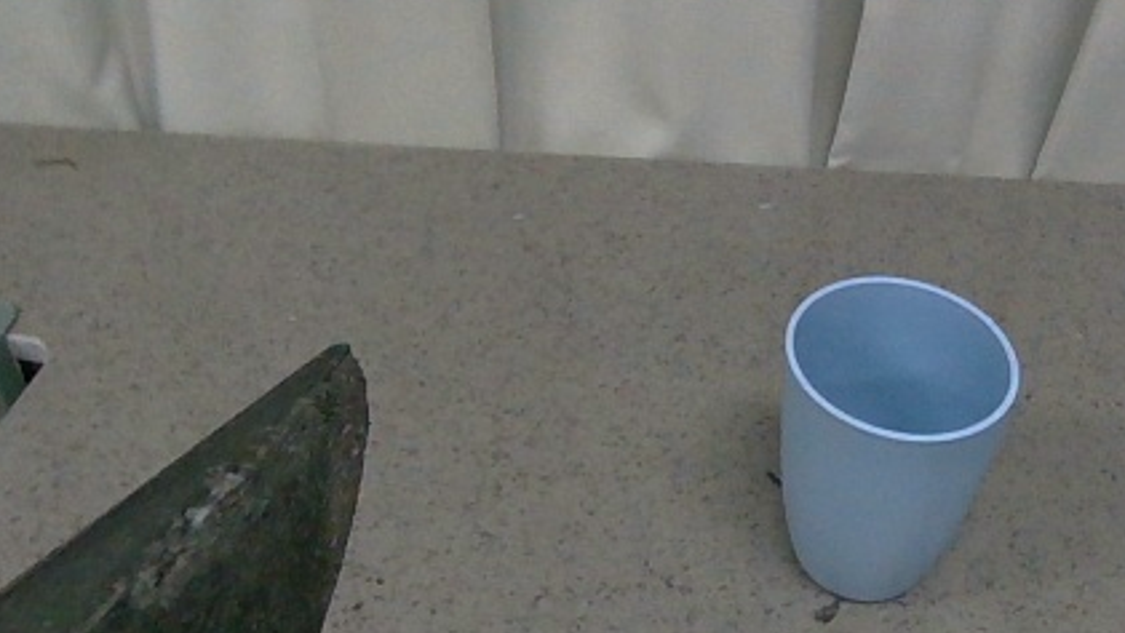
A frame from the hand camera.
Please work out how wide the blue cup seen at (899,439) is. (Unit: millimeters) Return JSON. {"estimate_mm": 73}
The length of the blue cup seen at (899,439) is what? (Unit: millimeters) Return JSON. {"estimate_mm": 116}
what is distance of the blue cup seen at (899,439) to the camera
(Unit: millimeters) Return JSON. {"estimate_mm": 324}
